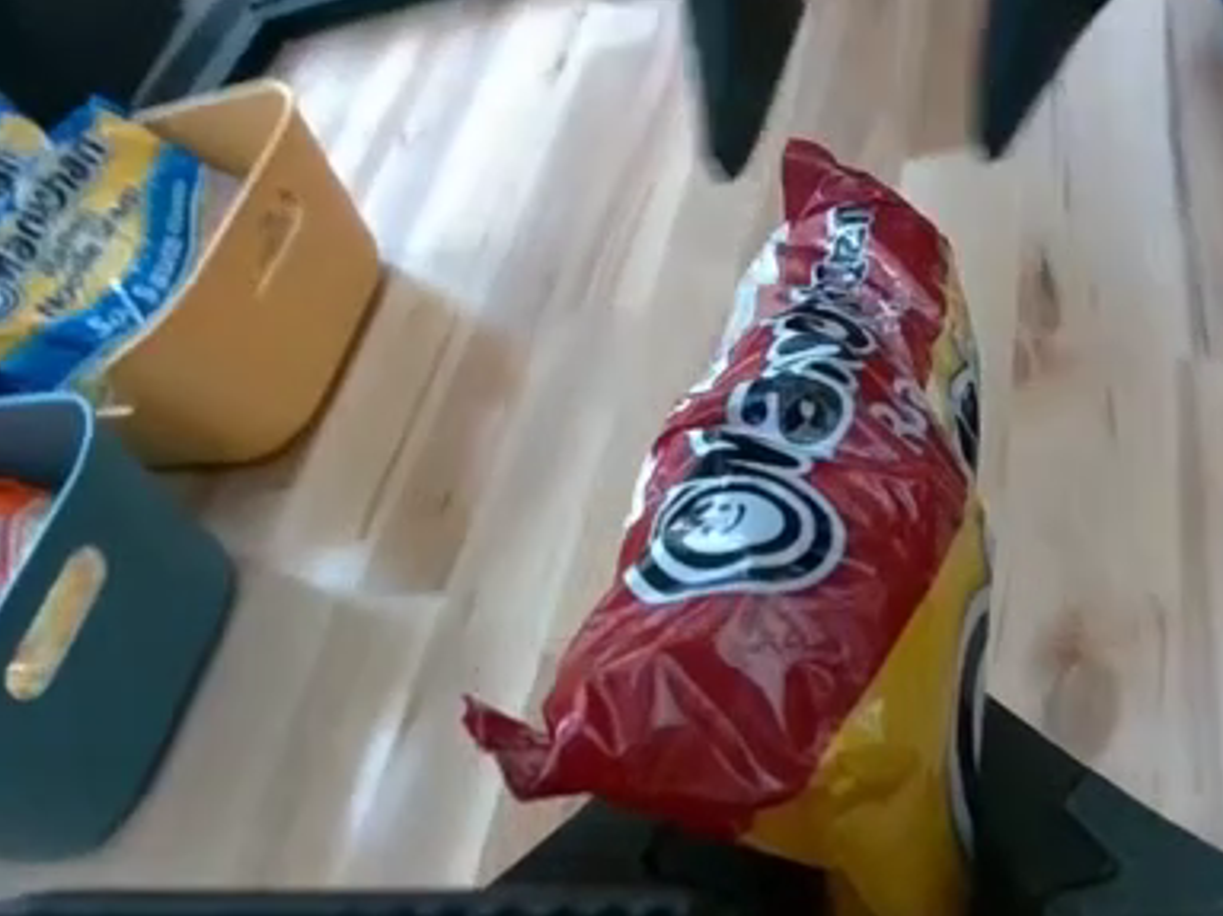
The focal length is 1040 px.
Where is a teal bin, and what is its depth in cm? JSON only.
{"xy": [20, 777], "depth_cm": 29.3}
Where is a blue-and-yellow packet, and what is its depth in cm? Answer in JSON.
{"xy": [84, 263], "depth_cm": 39.7}
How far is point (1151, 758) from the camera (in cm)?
23.1
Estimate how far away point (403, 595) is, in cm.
34.4
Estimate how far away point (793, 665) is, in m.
0.07
